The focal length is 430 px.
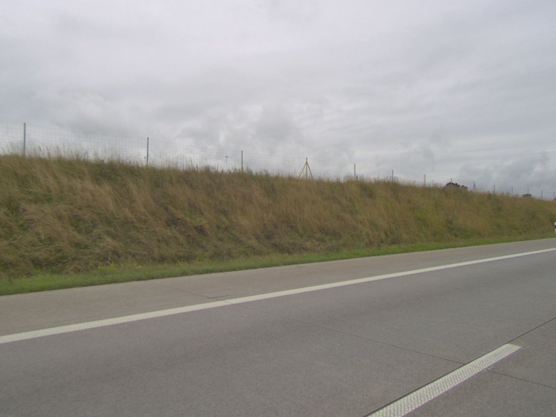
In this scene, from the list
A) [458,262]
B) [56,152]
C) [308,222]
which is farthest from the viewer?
[308,222]

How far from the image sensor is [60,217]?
41.8 ft

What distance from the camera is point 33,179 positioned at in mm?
13781

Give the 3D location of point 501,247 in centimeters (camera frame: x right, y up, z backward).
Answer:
(951, -162, -1988)

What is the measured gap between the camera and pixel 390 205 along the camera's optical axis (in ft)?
91.0

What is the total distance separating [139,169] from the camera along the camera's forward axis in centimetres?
1758

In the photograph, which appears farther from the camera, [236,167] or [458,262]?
[236,167]

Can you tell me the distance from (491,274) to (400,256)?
13.4 ft

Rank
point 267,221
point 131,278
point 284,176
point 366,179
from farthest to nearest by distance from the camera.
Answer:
point 366,179
point 284,176
point 267,221
point 131,278

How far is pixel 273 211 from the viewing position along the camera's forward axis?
19792mm

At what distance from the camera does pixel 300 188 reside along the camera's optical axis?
933 inches

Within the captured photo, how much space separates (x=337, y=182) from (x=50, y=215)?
60.2ft

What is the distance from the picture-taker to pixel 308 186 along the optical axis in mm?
24604

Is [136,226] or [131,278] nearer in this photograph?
[131,278]

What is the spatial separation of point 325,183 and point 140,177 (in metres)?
12.0

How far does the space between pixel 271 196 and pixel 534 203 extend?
134 feet

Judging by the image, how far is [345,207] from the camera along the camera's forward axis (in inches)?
944

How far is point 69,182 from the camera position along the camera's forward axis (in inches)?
565

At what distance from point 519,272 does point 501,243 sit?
38.5ft

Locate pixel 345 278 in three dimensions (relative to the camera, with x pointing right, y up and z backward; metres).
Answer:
(1.48, -1.51, -9.87)

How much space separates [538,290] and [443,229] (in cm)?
2012

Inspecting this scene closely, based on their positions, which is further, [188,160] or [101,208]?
[188,160]

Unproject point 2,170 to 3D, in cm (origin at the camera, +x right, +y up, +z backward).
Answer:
(-908, 120, -1335)
